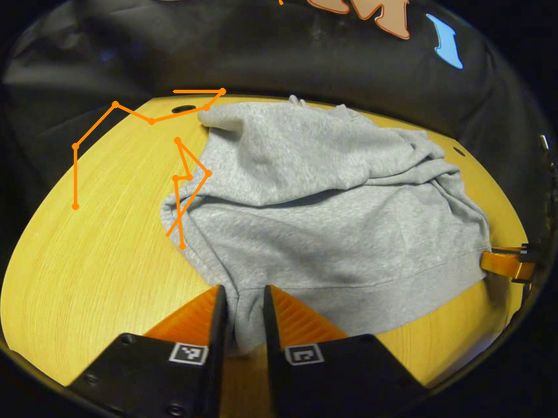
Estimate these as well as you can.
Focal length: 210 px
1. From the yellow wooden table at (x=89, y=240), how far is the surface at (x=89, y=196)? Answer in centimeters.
7.9 cm.
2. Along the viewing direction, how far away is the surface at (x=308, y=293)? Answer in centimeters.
15.1 cm.
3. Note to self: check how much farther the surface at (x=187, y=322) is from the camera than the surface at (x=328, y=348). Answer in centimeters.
2.1 cm.
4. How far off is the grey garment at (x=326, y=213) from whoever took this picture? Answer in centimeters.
20.7 cm.
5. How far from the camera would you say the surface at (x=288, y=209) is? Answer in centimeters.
20.4 cm.
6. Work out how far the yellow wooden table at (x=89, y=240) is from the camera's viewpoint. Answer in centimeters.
14.9 cm.
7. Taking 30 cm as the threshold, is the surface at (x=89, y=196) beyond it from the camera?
Nope.
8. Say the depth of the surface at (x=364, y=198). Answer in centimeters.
23.0 cm.
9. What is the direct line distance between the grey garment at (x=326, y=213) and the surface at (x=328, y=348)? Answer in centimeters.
15.4 cm.
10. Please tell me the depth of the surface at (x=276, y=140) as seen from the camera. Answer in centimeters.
19.4 cm.
